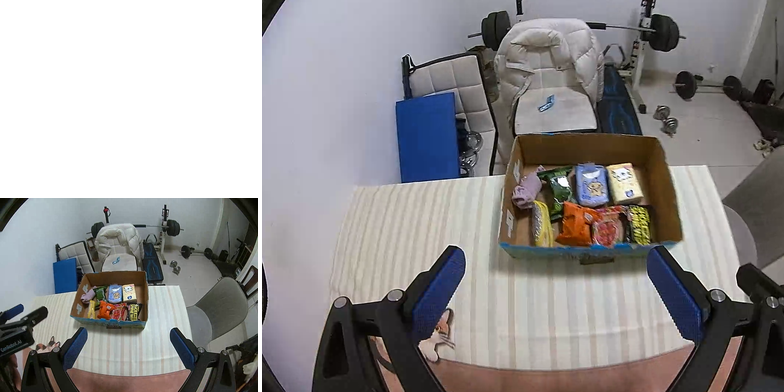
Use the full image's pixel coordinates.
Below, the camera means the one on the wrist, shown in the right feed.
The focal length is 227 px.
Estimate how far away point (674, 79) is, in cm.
185.2
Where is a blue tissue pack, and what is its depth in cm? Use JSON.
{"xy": [592, 185], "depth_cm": 47.9}
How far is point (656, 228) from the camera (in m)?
0.432
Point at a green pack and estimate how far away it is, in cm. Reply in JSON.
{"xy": [559, 189], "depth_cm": 45.8}
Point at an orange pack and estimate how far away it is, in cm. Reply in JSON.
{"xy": [575, 226], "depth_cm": 41.1}
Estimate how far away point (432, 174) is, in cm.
83.8
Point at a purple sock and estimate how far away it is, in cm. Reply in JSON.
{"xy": [525, 189], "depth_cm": 44.9}
